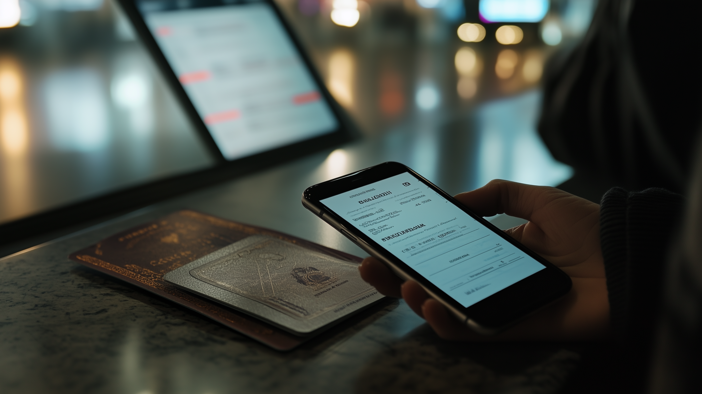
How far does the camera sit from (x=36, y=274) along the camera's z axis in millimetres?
465

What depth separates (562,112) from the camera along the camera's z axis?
931mm

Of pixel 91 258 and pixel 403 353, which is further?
pixel 91 258

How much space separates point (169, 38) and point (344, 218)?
23.7 inches

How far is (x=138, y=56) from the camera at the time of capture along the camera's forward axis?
2.99 metres

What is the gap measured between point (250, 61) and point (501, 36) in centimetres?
308

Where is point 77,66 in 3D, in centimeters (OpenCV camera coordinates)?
(-150, -72, 275)

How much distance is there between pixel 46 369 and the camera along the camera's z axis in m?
0.33

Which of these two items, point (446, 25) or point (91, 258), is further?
point (446, 25)

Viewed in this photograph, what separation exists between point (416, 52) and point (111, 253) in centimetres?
302

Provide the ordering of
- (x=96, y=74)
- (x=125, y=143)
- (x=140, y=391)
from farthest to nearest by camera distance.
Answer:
(x=96, y=74), (x=125, y=143), (x=140, y=391)

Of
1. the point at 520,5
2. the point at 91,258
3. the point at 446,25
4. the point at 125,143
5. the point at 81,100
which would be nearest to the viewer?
the point at 91,258

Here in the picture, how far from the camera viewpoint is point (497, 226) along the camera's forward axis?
1.86 ft

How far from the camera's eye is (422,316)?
356 mm

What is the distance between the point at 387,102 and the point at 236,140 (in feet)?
2.64

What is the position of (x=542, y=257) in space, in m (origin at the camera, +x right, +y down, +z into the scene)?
(0.15, 0.05, 0.40)

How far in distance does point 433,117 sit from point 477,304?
1016 mm

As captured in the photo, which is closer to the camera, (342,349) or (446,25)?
(342,349)

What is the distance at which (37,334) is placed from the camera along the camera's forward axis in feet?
1.20

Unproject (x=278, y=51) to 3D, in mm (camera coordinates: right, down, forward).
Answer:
(-140, -281, 973)

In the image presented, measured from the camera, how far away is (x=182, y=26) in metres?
0.86

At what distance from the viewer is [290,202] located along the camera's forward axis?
26.6 inches

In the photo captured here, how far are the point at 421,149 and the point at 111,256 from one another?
60 cm
